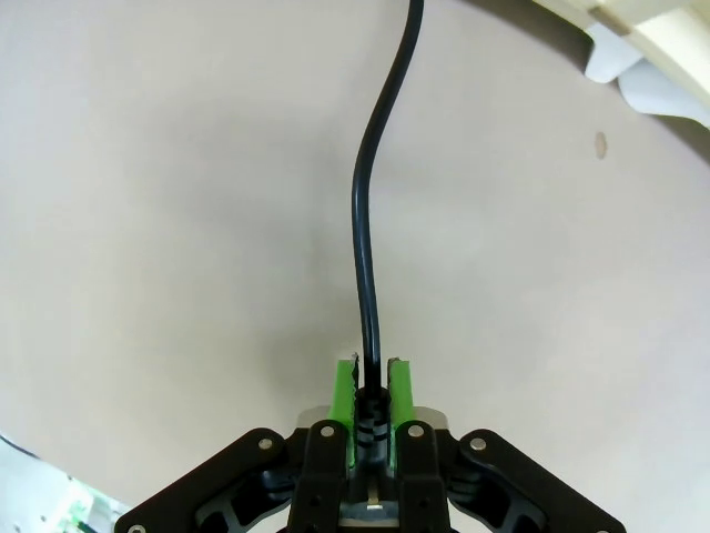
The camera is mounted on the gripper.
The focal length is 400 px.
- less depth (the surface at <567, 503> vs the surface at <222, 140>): The surface at <567, 503>
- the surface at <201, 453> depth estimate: 23.2 cm
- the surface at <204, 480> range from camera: 8.5 cm
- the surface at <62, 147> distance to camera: 18.9 cm
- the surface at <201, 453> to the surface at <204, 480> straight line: 17.4 cm
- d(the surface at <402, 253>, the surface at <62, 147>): 21.3 cm
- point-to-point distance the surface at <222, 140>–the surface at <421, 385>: 17.5 cm
